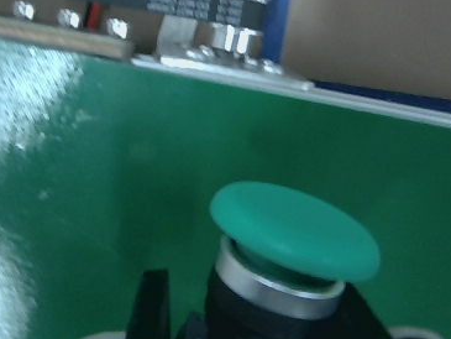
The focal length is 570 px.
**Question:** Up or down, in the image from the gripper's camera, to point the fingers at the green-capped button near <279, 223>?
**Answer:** up

